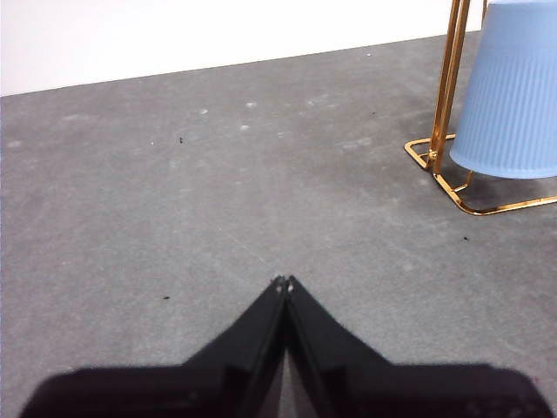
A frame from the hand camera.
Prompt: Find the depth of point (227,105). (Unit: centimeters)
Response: I'd estimate 54.6 centimetres.

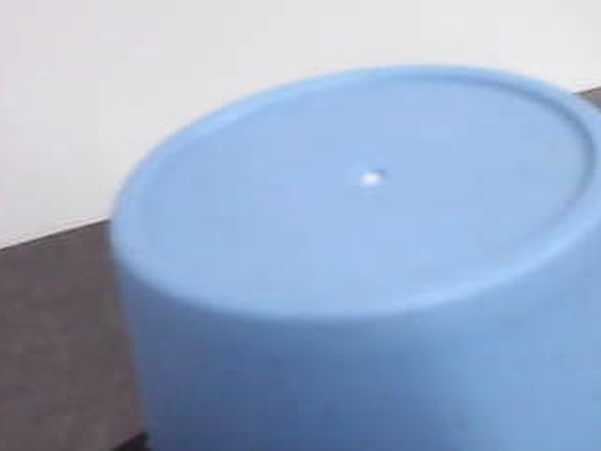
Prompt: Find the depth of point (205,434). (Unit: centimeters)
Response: I'd estimate 8.9 centimetres.

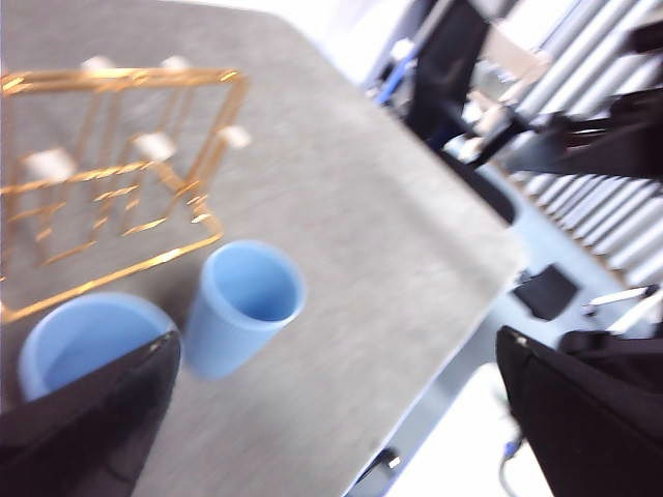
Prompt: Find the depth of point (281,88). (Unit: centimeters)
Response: I'd estimate 86.6 centimetres.

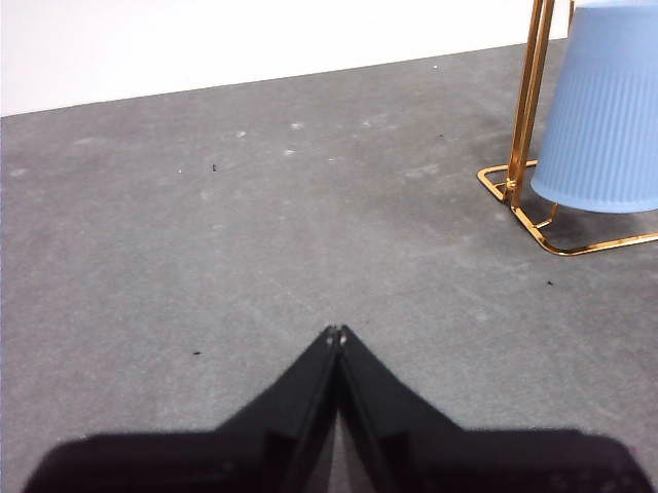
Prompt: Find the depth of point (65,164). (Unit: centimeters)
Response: I'd estimate 50.3 centimetres.

